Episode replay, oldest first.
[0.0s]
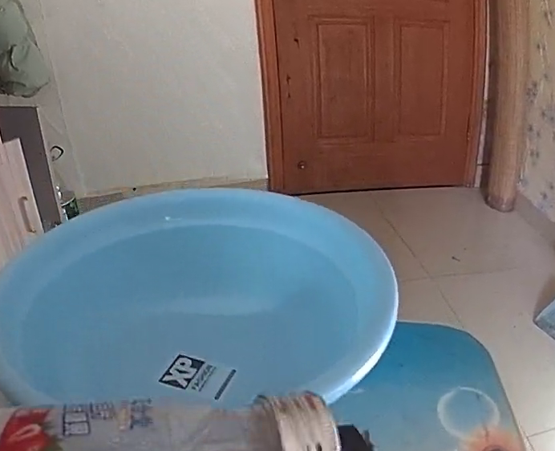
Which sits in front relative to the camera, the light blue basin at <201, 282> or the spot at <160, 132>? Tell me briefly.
The light blue basin at <201, 282>, it seems.
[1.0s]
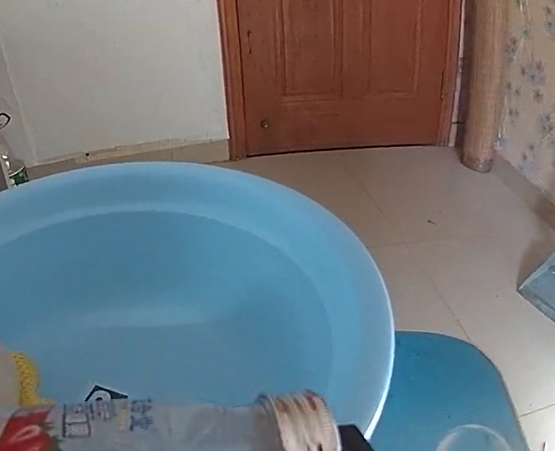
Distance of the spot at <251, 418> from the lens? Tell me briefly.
Looks like 0.3 feet.
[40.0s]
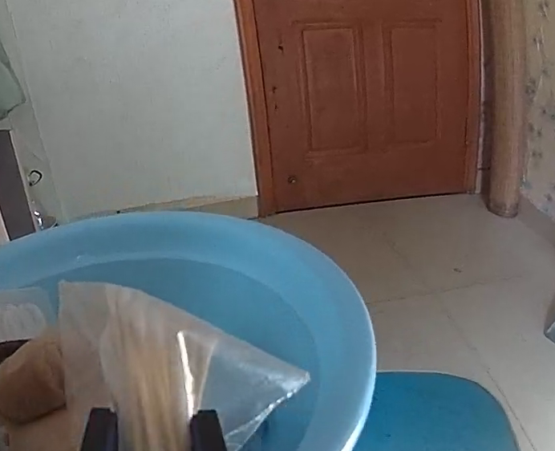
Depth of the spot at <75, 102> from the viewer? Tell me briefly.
It's roughly 4.7 feet from the lens.
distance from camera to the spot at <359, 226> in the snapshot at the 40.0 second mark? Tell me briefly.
Somewhere near 5.4 feet.
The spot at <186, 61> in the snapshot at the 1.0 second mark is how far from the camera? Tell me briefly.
It's 4.9 feet away.
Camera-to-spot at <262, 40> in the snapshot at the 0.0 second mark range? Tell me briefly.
5.1 feet from the camera.
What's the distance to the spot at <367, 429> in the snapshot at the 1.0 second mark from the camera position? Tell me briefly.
Estimated at 0.5 feet.
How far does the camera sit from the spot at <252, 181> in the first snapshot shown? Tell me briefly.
5.9 feet from the camera.
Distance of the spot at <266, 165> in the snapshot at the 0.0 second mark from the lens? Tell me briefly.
5.8 feet or so.
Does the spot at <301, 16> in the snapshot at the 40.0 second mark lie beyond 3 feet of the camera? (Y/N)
Y
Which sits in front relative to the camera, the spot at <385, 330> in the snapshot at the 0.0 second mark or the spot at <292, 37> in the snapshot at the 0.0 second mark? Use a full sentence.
Pretty sure it's the spot at <385, 330> in the snapshot at the 0.0 second mark.
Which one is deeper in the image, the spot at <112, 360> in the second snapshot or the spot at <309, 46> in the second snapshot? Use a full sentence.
The farther one is the spot at <309, 46> in the second snapshot.
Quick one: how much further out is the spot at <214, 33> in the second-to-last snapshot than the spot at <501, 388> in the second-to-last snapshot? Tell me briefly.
It's 3.9 feet farther away.
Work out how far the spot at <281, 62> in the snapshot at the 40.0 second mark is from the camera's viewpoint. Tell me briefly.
About 5.0 feet from the camera.
